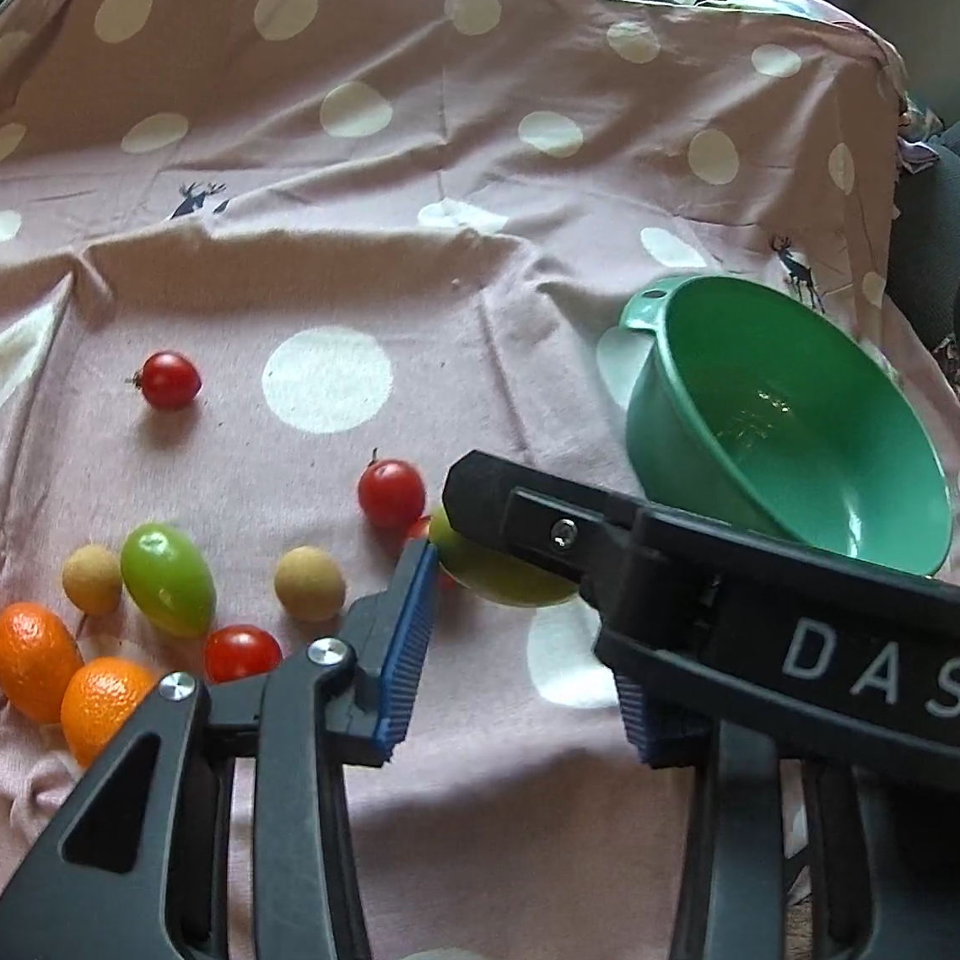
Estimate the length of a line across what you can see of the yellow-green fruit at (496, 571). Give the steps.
Actual size: about 3.4 cm
Edge pixels: (428, 532), (550, 603)
Apparent size = sqrt((550 - 428)^2 + (603 - 532)^2) = 141 px
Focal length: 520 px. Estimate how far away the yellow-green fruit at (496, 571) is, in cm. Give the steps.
Distance = focal length * actual size / apparent size = 520 * 3.4 / 141 = 12.5 cm
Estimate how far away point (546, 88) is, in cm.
47.2
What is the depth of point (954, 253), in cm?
54.8
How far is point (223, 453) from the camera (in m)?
0.204
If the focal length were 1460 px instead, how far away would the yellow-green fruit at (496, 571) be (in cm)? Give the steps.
Distance = focal length * actual size / apparent size = 1460 * 3.4 / 141 = 35.2 cm
